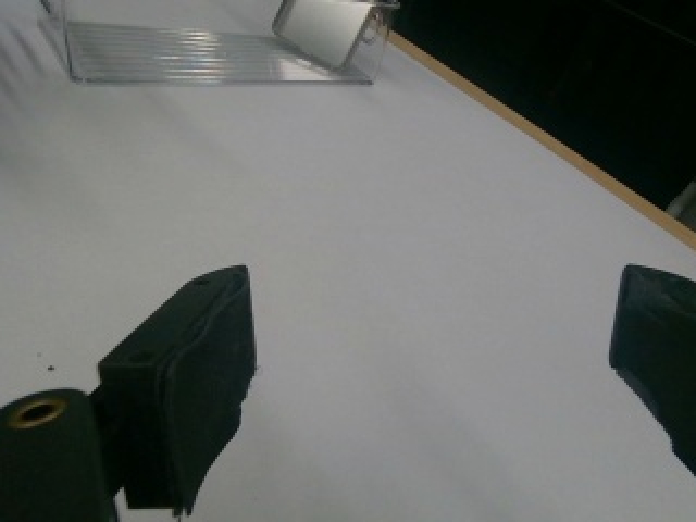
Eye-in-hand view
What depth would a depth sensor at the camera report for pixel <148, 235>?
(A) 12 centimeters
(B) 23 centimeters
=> (B) 23 centimeters
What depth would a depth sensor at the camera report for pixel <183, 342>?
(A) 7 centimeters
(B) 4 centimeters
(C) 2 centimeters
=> (A) 7 centimeters
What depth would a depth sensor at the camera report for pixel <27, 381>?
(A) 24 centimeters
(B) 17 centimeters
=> (B) 17 centimeters
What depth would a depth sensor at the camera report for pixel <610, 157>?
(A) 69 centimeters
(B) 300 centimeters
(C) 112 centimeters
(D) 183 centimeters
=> (D) 183 centimeters
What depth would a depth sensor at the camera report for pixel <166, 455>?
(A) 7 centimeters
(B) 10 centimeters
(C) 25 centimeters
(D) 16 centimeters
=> (A) 7 centimeters
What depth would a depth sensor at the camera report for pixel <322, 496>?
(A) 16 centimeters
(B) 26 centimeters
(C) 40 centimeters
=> (A) 16 centimeters
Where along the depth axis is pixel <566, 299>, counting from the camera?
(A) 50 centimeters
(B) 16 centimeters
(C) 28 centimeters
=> (C) 28 centimeters
